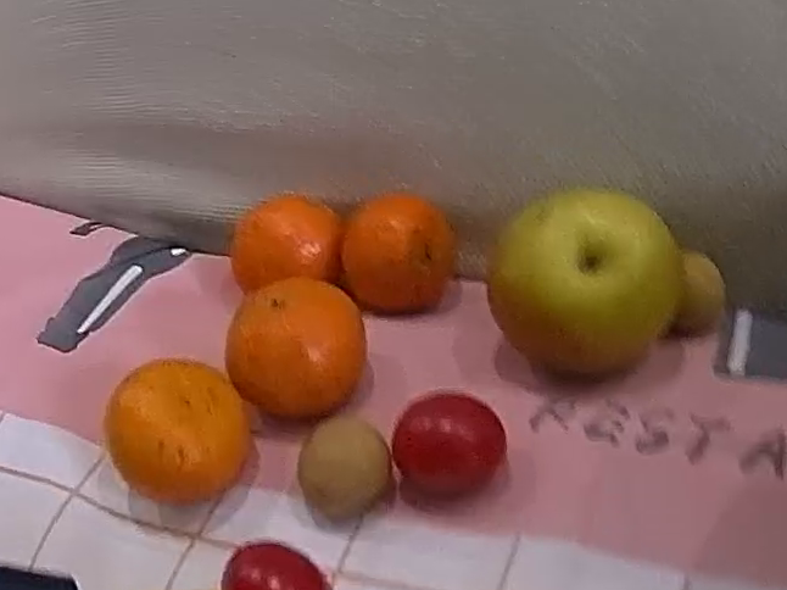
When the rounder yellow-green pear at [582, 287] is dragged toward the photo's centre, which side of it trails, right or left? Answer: right
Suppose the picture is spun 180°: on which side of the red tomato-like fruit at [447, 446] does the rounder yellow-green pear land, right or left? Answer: left
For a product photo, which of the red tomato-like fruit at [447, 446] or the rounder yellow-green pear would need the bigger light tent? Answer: the rounder yellow-green pear
